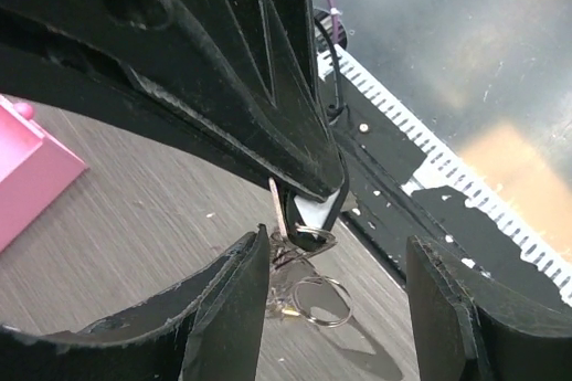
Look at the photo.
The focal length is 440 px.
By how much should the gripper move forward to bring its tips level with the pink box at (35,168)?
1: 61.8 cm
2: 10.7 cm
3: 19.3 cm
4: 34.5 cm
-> 3
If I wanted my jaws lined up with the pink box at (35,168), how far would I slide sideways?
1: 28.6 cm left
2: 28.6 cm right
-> 1
